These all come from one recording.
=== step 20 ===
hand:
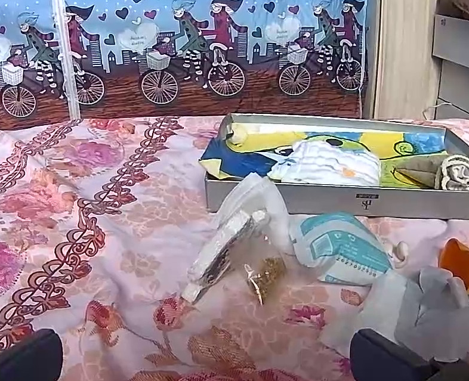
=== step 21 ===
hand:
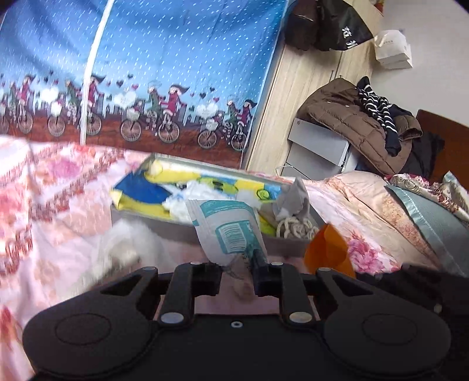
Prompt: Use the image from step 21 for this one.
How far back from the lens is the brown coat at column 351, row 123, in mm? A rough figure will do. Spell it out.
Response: seven hundred ninety millimetres

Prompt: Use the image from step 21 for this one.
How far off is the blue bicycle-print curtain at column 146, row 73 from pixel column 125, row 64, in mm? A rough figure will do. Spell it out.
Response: one hundred nine millimetres

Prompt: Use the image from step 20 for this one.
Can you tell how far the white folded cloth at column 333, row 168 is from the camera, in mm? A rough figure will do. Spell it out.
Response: five hundred ten millimetres

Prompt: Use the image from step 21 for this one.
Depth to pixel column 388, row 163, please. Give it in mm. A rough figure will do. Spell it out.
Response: seven hundred twenty-four millimetres

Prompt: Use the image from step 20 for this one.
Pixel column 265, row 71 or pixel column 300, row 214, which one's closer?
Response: pixel column 300, row 214

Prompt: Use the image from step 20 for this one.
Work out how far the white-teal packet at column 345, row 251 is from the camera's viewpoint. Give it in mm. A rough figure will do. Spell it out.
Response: three hundred fifty millimetres

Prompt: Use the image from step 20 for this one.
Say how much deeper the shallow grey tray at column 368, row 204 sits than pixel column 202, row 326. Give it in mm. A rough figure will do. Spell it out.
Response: one hundred fifty-two millimetres

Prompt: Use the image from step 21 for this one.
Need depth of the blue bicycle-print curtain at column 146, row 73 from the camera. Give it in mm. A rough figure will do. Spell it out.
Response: seven hundred sixty-five millimetres

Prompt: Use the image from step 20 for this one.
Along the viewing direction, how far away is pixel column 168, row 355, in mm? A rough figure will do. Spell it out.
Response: two hundred seventy-eight millimetres

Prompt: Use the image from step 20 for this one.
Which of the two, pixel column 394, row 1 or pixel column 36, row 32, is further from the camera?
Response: pixel column 394, row 1

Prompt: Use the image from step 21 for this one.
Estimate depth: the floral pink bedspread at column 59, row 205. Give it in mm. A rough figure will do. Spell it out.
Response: two hundred fifty-five millimetres

